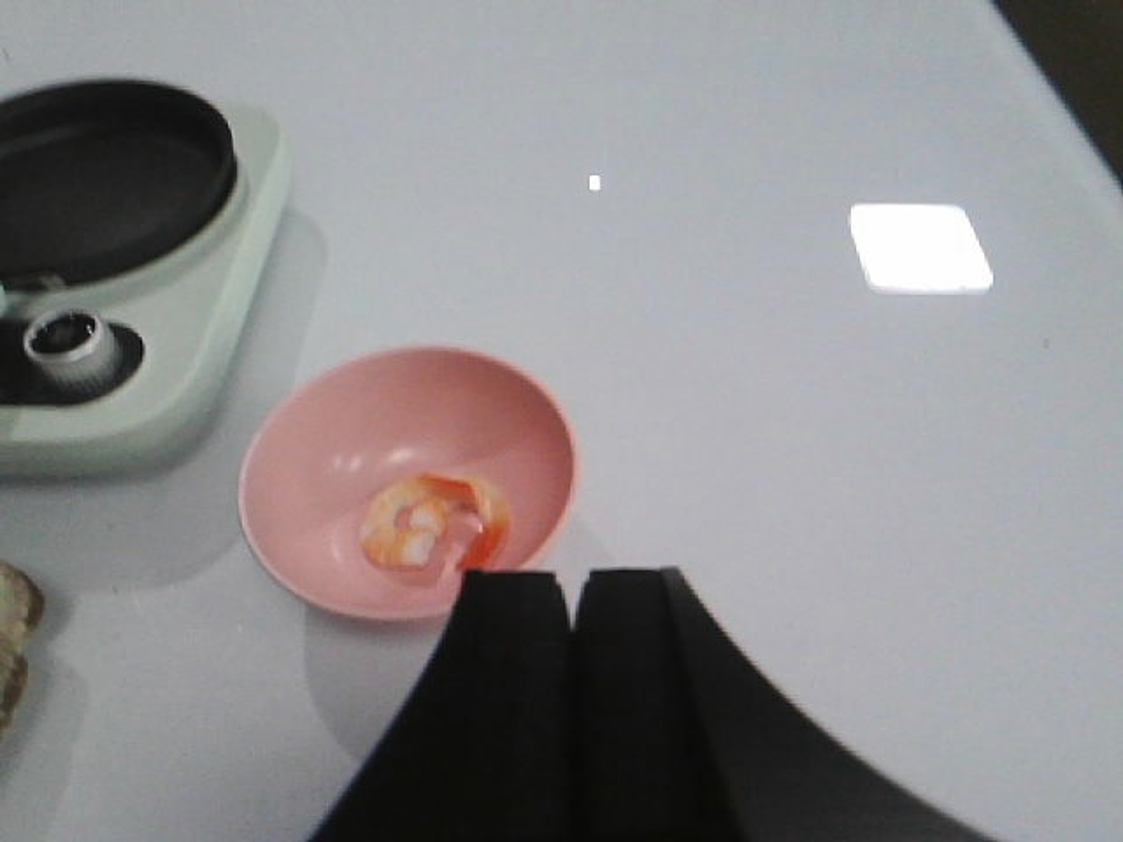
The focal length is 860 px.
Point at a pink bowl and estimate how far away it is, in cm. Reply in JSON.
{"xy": [388, 416], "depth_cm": 39.6}
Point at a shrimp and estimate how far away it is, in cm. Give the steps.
Position in the image: (407, 530)
Edge pixels: (364, 521), (509, 521)
Size in pixels = 509 - 364 = 145 px
Actual size ≈ 6.4 cm
Depth = focal length · actual size / size in pixels = 860 · 6.4 / 145 = 38.0 cm
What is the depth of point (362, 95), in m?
0.620
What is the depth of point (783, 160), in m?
0.579
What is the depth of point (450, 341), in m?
0.472
